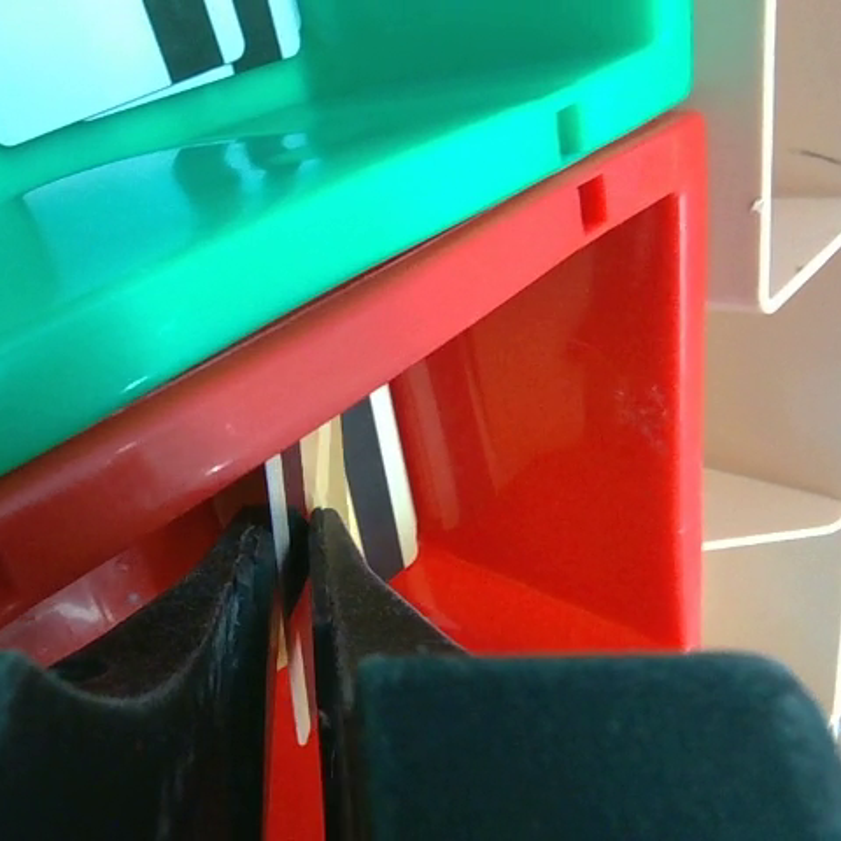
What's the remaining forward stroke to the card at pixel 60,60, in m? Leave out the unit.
0.044
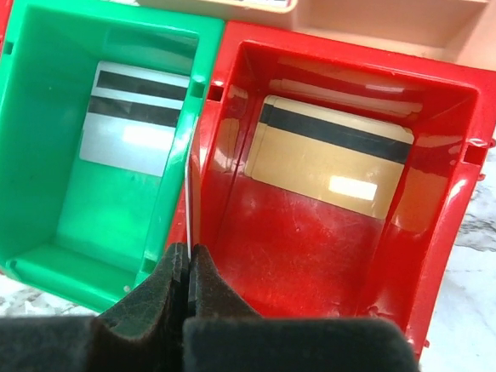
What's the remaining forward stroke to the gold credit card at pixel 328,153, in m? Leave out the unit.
0.090
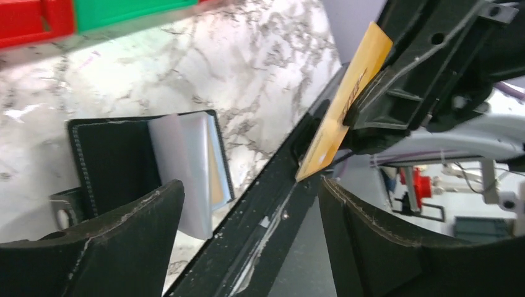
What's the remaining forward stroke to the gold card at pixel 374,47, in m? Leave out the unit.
0.051
